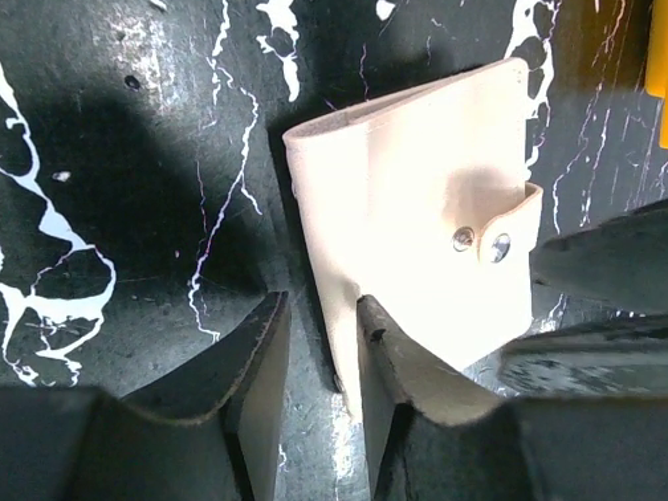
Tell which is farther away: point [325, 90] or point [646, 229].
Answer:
point [325, 90]
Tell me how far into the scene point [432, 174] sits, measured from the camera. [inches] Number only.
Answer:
5.8
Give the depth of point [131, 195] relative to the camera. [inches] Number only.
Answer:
4.8
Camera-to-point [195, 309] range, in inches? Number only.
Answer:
5.7
